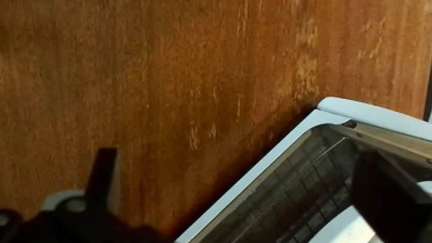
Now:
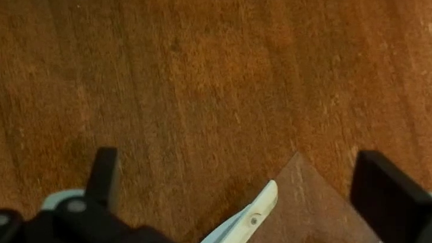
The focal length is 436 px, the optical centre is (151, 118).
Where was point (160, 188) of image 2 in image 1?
out of view
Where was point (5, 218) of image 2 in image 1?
on the gripper
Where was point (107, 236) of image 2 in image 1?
on the gripper
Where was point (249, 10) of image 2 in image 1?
out of view
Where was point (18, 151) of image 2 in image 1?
out of view
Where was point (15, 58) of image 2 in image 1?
out of view
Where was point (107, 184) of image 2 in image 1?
on the gripper
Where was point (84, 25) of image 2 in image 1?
out of view
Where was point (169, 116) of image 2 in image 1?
out of view
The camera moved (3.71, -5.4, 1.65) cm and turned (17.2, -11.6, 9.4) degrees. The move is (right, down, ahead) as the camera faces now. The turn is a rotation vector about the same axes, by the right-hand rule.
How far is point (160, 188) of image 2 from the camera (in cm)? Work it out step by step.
Match in image 1: out of view, so can't triangulate
Depth by eye ≈ 39.4 cm
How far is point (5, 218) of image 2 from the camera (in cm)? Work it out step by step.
Match in image 1: it moves with the camera, so can't triangulate
Depth by eye ≈ 10.8 cm
